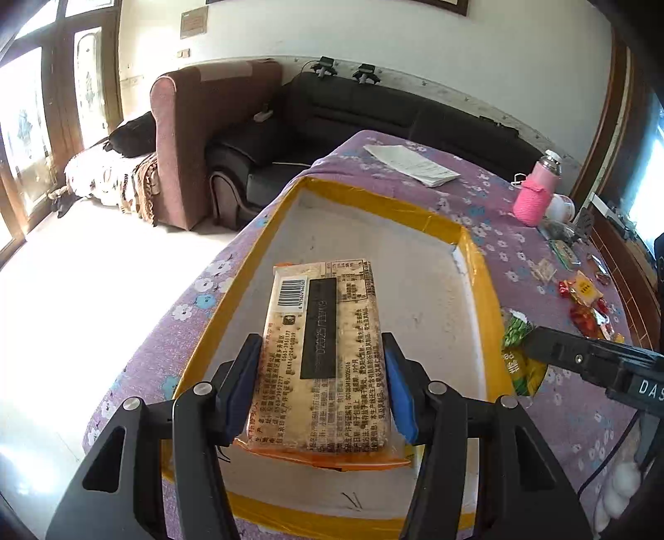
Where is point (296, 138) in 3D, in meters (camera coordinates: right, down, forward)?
(-0.139, -0.810, 1.405)

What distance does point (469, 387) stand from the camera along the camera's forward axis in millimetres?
183

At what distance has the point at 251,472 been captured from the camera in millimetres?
122

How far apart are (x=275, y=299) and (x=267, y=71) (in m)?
1.721

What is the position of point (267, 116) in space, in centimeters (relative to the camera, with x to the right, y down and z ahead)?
(-31.9, -94.9, 133.1)

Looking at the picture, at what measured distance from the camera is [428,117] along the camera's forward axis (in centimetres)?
119.4

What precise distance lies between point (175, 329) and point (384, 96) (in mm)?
1574

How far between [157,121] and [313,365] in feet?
4.307

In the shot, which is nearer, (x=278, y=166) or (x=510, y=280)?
(x=510, y=280)

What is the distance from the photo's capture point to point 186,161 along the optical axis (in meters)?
1.062

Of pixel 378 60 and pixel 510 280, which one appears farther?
pixel 378 60

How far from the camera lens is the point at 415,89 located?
126.0cm

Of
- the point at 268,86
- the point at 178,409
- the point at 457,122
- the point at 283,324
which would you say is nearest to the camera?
the point at 178,409

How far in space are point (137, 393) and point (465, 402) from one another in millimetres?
204

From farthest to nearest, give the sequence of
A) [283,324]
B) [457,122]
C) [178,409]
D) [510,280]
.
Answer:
[457,122] → [510,280] → [283,324] → [178,409]

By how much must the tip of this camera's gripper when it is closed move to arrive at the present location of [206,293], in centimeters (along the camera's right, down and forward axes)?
(-10.2, -1.6, 8.4)

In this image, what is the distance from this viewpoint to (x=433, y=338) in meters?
0.215

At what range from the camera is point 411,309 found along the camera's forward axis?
0.235 m

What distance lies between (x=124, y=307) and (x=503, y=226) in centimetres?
143.2

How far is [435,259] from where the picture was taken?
11.40 inches

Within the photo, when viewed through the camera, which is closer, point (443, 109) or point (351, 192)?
point (351, 192)

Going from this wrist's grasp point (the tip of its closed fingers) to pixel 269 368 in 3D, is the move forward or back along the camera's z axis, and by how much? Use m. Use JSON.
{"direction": "back", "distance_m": 0.029}

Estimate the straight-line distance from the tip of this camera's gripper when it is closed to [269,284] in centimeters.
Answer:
10.1

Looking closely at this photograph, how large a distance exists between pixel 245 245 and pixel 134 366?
0.545 feet

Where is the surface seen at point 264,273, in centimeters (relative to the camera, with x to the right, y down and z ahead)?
(-4.8, 0.0, 21.9)

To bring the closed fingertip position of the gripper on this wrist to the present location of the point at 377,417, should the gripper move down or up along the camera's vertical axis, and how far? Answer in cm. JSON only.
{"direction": "down", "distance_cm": 1.9}

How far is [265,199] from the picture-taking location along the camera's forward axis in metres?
1.175
